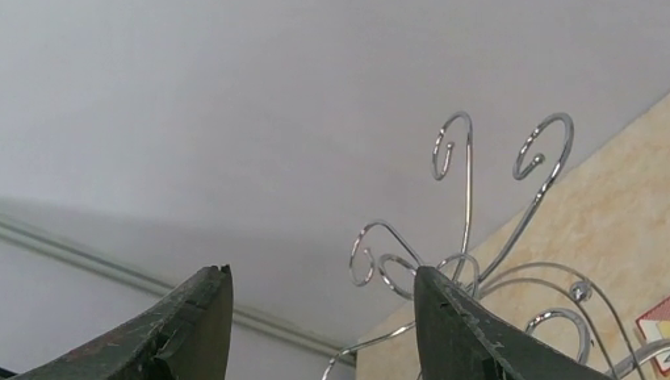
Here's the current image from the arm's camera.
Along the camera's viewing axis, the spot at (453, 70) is 70.1 centimeters out.
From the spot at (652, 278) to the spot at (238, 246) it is 63.1 centimeters.
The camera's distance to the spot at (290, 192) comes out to 87.6 centimeters.
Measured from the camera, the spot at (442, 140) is 76.6 centimeters away.
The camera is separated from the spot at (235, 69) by 72.6 centimeters.
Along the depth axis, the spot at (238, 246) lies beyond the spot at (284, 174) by 12.9 centimeters.
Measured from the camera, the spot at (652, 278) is 59.7 centimeters away.
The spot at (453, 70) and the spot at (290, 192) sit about 31.4 centimeters from each other.
